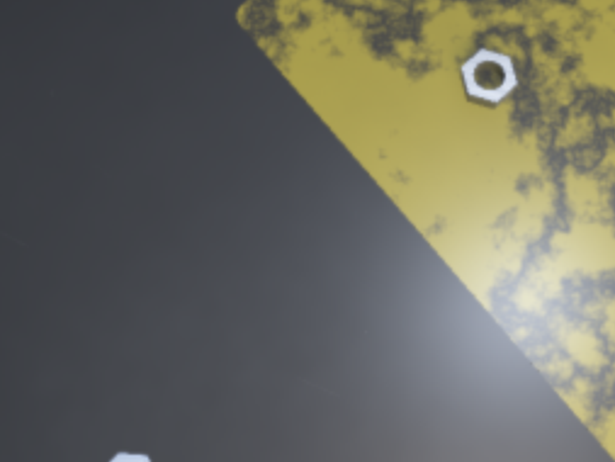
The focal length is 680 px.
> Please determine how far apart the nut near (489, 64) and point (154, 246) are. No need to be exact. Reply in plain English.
The distance is about 203 mm.
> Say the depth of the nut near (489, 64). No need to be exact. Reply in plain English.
The nut near (489, 64) sits about 337 mm away.
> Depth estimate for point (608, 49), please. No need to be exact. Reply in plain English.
About 335 mm from the camera.
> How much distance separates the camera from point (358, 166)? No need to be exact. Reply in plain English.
It's about 350 mm away.
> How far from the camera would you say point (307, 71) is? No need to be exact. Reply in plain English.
Estimated at 360 mm.
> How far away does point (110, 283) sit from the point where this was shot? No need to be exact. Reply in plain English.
Depth: 364 mm.
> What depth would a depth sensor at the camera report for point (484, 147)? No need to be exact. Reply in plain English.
Maybe 340 mm.
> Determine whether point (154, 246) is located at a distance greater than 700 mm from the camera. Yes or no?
No.
